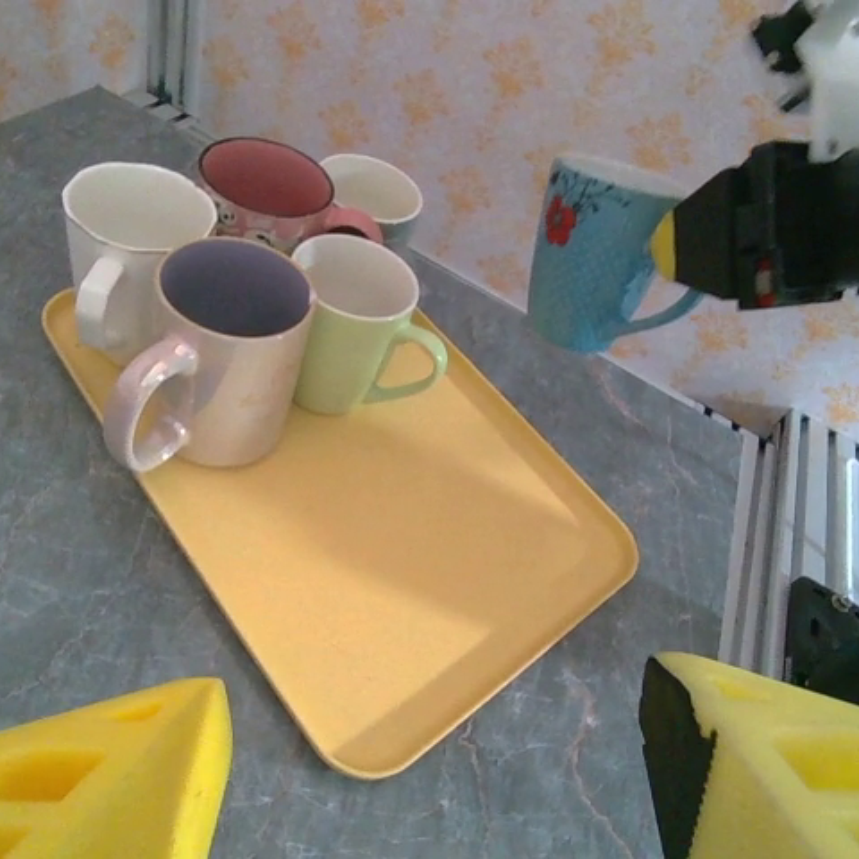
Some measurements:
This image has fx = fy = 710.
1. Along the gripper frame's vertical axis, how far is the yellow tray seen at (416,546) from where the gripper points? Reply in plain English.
The up/down offset of the yellow tray seen at (416,546) from the tool axis, in gripper coordinates, is 19.1 centimeters down.
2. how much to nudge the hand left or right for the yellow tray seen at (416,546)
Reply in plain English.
The lateral offset of the yellow tray seen at (416,546) from the gripper fingertips is 1.1 centimeters left.
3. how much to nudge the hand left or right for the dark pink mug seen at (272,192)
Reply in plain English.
The lateral offset of the dark pink mug seen at (272,192) from the gripper fingertips is 10.8 centimeters left.
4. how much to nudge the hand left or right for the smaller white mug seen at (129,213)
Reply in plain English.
The lateral offset of the smaller white mug seen at (129,213) from the gripper fingertips is 18.4 centimeters left.
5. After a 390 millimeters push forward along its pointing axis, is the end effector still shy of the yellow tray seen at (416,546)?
No
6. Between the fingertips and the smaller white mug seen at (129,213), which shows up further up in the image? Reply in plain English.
The smaller white mug seen at (129,213) is further up in the image.
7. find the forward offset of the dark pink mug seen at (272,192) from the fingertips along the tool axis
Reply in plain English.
Counting only the direction the gripper points, the dark pink mug seen at (272,192) is ahead of the jaw tips by 41.6 centimeters.
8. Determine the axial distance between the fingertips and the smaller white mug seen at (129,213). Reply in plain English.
The remaining forward travel before the fingers are even with the smaller white mug seen at (129,213) is 36.4 centimeters.
